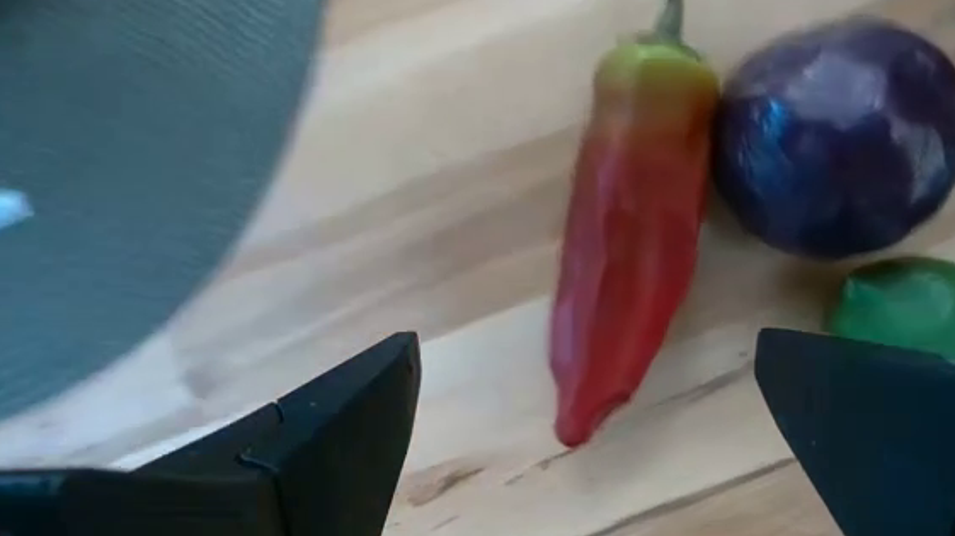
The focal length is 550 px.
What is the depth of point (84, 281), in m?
0.20
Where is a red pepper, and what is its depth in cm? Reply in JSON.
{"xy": [623, 242], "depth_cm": 16.0}
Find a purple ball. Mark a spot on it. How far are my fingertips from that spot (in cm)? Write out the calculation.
Where the fingertips would meet: at (593, 352), depth ≈ 10.9 cm
Purple ball: at (841, 135), depth ≈ 13.4 cm
Forward = object depth - fingertip depth = 13.4 - 10.9 = 2.5 cm
Right of the fingertips ≈ 6.3 cm
Down from the fingertips ≈ -4.9 cm
Straight-line distance = sqrt(forward^2 + right^2 + down^2) = sqrt(2.5^2 + 6.3^2 + (-4.9)^2) = 8.4 cm
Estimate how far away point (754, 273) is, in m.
0.19
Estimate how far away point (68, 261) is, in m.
0.20
